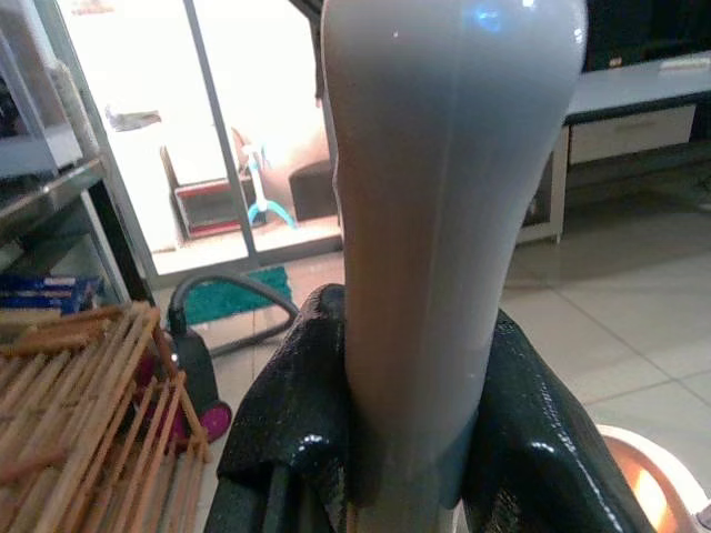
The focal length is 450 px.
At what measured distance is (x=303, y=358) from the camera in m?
0.063

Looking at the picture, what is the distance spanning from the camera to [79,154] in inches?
49.81

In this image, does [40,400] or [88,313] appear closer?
[40,400]

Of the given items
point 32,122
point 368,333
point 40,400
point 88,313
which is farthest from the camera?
point 32,122

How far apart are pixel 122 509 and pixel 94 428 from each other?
7.29 inches

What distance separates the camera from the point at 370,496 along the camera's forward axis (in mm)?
70

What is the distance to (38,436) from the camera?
598 millimetres

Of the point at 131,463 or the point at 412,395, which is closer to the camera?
the point at 412,395

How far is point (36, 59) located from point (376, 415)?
145.0 centimetres

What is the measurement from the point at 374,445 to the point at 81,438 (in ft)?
2.169

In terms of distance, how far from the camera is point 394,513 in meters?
0.070

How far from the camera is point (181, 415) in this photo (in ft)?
3.300

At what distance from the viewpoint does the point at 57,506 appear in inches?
19.63

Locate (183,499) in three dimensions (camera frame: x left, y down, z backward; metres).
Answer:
(0.363, 0.484, -0.930)

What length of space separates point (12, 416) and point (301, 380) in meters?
0.799

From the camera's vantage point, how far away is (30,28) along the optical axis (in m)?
1.131

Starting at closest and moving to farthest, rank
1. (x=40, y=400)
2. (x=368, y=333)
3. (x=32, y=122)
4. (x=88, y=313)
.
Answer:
(x=368, y=333)
(x=40, y=400)
(x=88, y=313)
(x=32, y=122)

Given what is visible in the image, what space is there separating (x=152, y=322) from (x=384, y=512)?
89.6 centimetres

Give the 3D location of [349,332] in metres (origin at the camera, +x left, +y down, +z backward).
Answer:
(0.001, 0.009, -0.060)

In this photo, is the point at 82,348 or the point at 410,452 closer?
the point at 410,452

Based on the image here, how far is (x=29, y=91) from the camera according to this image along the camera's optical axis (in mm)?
1090

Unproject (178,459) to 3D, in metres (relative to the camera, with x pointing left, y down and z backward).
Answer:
(0.420, 0.450, -1.044)

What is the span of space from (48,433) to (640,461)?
2.426 ft
